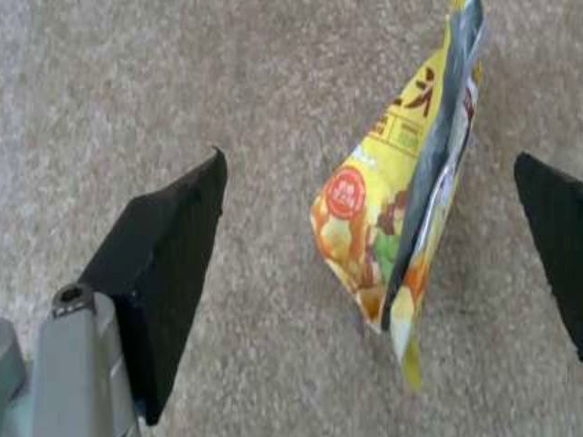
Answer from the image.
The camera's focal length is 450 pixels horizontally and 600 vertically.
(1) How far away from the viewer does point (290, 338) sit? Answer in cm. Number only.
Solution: 19.1
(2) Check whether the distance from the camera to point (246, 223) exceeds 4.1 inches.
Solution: Yes.
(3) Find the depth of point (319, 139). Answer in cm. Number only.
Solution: 20.6
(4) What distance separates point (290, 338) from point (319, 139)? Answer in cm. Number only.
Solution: 6.9
